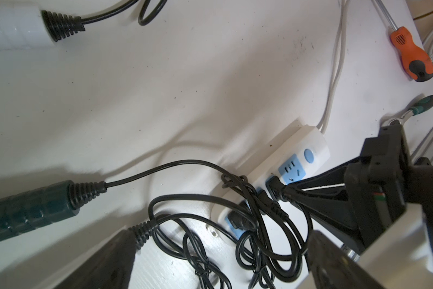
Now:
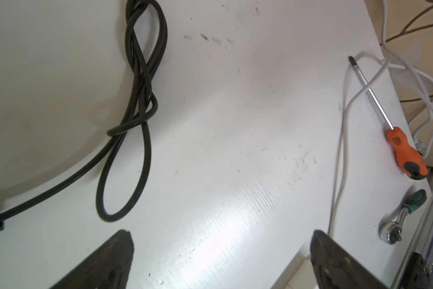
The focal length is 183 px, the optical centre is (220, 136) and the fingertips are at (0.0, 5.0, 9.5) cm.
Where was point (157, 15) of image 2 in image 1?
out of view
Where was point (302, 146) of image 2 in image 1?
[299, 30]
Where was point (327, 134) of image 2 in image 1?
[325, 25]
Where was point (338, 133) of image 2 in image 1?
[336, 27]
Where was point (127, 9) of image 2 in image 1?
out of view
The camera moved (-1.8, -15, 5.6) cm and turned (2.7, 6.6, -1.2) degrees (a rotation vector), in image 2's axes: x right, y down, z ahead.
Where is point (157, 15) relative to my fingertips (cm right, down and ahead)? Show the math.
Same point in image 1: out of view, so can't triangulate
Estimated depth ≈ 17.2 cm
Right of the camera ≈ -6.0 cm
Down from the camera ≈ -10.6 cm
Offset = (right, down, depth) - fingertips = (-6.0, -10.6, 17.2) - (0.0, 5.0, 9.5) = (-6.0, -15.6, 7.7) cm
Would closing now pinch that exact spot? no
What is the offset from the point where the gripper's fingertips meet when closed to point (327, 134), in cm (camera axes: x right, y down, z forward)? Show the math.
Same point in image 1: (325, 25)
Lens distortion: small, but non-square pixels can throw off triangulation
Estimated depth ≈ 26.9 cm
Right of the camera = (x - centre x) · depth / focal length = (327 - 220) · 26.9 / 183 = 15.7 cm
Down from the camera = (y - centre y) · depth / focal length = (134 - 136) · 26.9 / 183 = -0.3 cm
Offset = (right, down, depth) - fingertips = (15.7, -0.3, 26.9) - (0.0, 5.0, 9.5) = (15.7, -5.3, 17.4) cm
Would closing now pinch that exact spot? no
